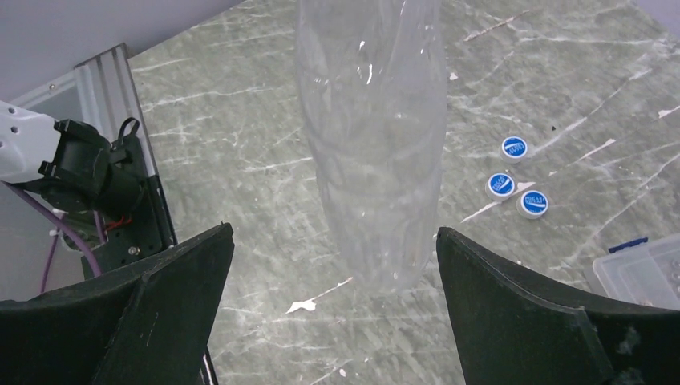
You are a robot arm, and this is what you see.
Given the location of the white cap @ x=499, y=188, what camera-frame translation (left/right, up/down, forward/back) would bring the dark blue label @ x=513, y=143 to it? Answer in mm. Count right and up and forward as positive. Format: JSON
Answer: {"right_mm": -25, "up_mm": -53, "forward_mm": -16}
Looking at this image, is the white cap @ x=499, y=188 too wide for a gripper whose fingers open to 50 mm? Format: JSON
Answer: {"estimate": false}
